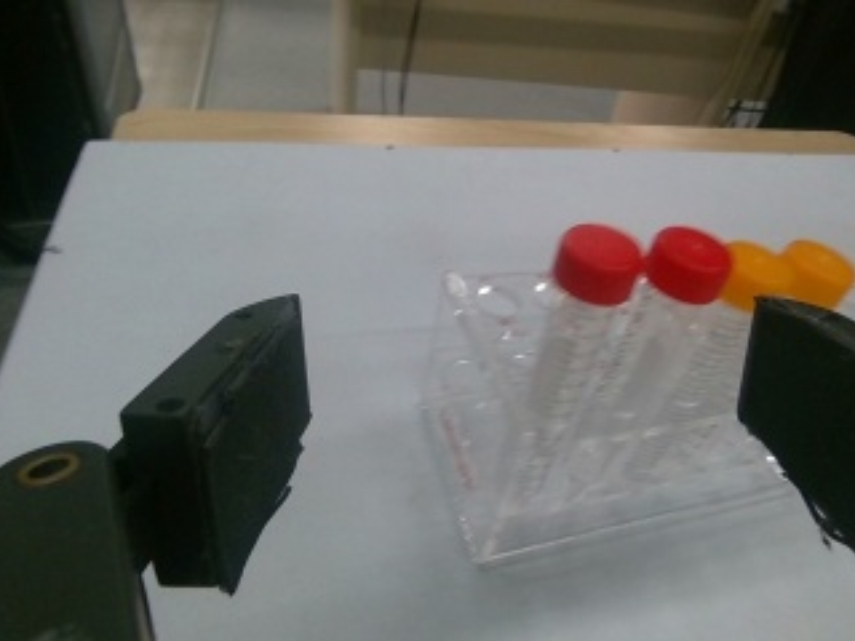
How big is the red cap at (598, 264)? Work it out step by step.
Actual span ≈ 2.0 cm
Edge pixels: (558, 248), (635, 279)
Apparent span = √((635 − 558)² + (279 − 248)²) = 83 px
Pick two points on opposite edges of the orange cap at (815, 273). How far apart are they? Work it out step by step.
Actual span ≈ 1.9 cm
Edge pixels: (783, 257), (847, 290)
Apparent span = √((847 − 783)² + (290 − 257)²) = 72 px
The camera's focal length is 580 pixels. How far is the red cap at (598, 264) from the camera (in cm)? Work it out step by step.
Depth = focal length × actual span ÷ apparent span = 580 × 2.0 ÷ 83 = 14.0 cm
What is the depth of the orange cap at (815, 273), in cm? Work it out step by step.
Depth = focal length × actual span ÷ apparent span = 580 × 1.9 ÷ 72 = 15.3 cm
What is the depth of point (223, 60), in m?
2.296
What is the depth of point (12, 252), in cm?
121.3
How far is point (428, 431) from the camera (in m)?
0.250
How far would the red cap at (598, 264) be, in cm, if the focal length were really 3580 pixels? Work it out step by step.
Depth = focal length × actual span ÷ apparent span = 3580 × 2.0 ÷ 83 = 86.3 cm
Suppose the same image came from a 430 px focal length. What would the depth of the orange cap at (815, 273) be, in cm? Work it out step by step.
Depth = focal length × actual span ÷ apparent span = 430 × 1.9 ÷ 72 = 11.3 cm
